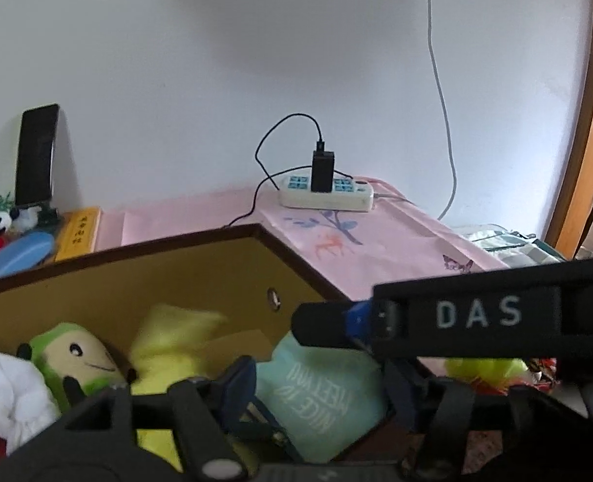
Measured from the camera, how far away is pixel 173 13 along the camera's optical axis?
479mm

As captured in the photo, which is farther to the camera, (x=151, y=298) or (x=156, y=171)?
(x=156, y=171)

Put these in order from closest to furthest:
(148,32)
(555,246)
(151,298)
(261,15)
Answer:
(151,298) < (148,32) < (261,15) < (555,246)

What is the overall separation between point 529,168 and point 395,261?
882 mm

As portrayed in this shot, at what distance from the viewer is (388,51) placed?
0.656 meters

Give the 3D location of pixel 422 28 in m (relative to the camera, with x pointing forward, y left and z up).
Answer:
(0.656, -0.257, 0.467)

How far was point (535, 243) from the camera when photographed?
0.770 metres

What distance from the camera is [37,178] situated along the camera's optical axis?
0.438 m

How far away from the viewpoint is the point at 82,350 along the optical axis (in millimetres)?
203

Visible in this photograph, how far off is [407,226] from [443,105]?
1.283 feet

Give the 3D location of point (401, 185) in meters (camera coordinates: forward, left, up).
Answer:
(0.825, -0.242, 0.133)

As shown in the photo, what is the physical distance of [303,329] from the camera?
5.57 inches

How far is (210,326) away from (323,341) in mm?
195

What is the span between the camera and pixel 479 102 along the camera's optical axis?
0.810m

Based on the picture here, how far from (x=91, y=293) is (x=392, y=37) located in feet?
2.286

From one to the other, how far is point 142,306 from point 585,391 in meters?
0.281

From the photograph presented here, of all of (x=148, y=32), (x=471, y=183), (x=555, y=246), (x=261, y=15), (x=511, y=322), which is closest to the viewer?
(x=511, y=322)

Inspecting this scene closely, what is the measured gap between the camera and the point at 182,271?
0.276 m

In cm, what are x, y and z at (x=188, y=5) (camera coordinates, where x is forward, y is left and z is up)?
(48.2, 18.1, 38.2)

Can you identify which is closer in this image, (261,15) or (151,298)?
(151,298)

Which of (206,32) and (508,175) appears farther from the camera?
(508,175)

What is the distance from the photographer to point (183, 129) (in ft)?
1.892

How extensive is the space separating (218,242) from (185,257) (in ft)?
0.093
